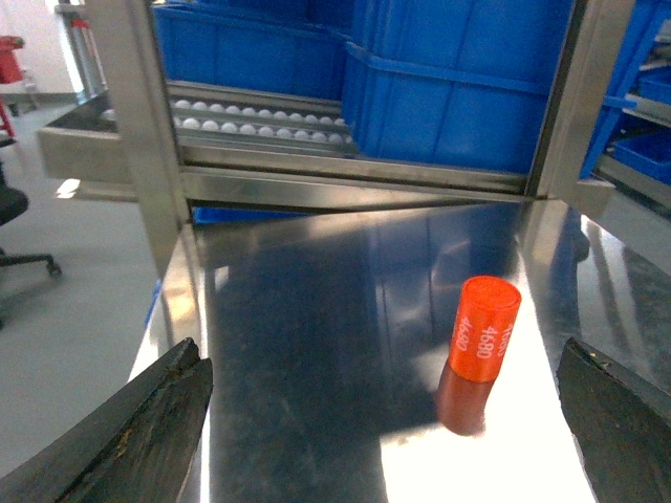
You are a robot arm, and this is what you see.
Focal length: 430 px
Relative to the camera, the small orange cylindrical capacitor @ x=482, y=329 sits at a depth of 33.8 centimetres.
The straight-line distance between the small orange cylindrical capacitor @ x=482, y=329 and the shiny stainless-steel table @ x=315, y=313 is 18.4 centimetres.
The distance separating the surface at x=285, y=455 and the surface at x=503, y=405 is roughly 18.2 centimetres.
